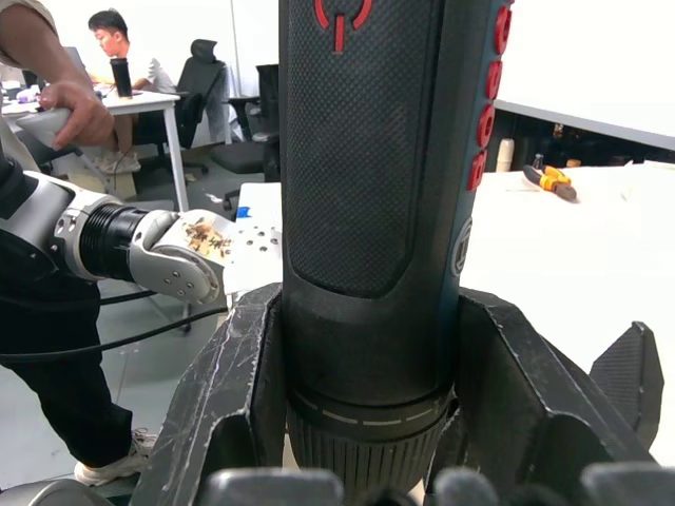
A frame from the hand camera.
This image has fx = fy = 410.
- Guess how far the point at column 366, row 121 is from the lens. (Unit: cm) Return JSON.
- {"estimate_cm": 6.1}
- Does the point at column 340, row 337 lie beyond 5cm of the camera? Return JSON.
- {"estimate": true}
- Estimate the distance from the camera to the point at column 380, row 25. (Unit: cm) Return JSON.
- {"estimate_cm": 5.7}
- Checking: how far is the point at column 322, row 429 from my camera right now? (Unit: cm) Return JSON.
- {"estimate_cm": 8.4}
- what depth is the point at column 431, row 197 at
(Unit: cm) Return JSON.
- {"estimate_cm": 6.4}
